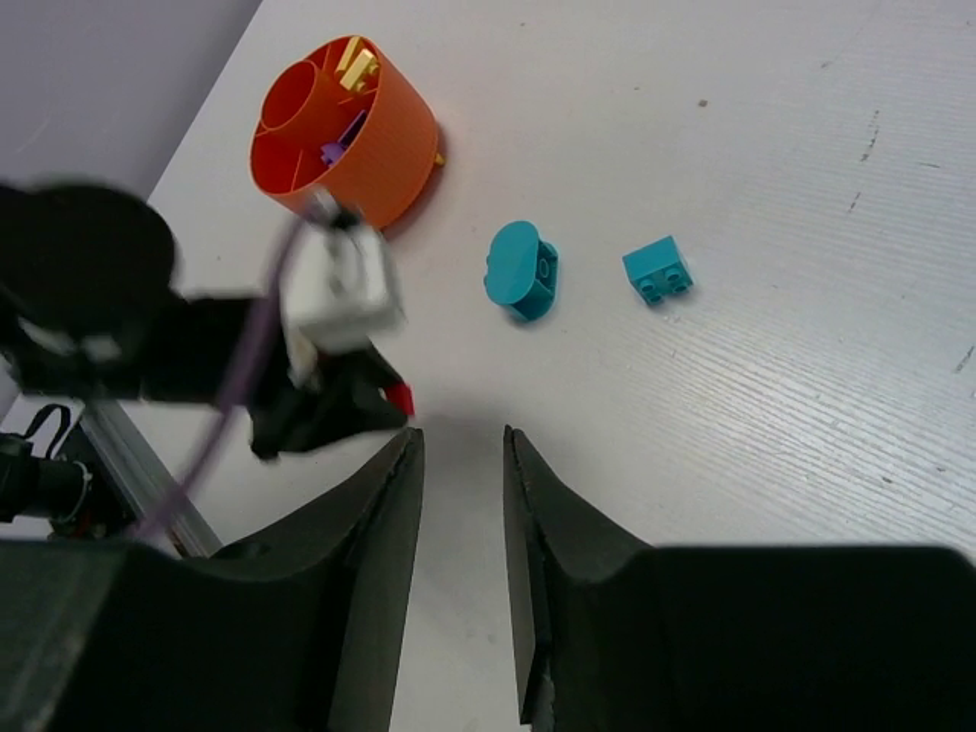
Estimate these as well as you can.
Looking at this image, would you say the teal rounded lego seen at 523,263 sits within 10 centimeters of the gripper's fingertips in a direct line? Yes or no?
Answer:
No.
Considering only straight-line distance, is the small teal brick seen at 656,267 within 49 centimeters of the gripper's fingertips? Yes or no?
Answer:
Yes.
